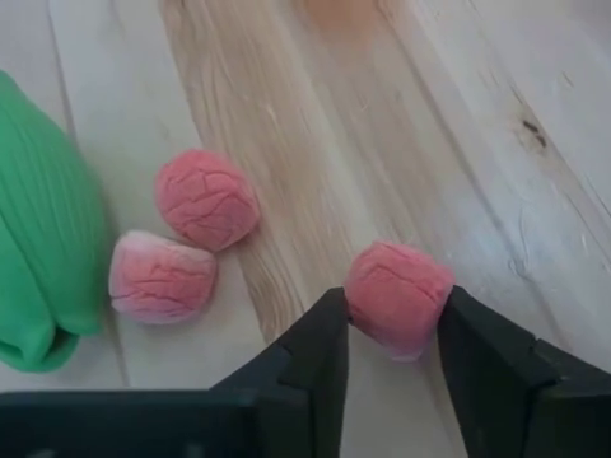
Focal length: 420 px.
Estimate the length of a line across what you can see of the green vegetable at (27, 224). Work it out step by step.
Physical size ≈ 7.8 cm
Edges: (27, 99), (27, 370)
Size in the image = 370 - 99 = 271 px
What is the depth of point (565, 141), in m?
0.128
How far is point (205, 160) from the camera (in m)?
0.117
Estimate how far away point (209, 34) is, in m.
0.157
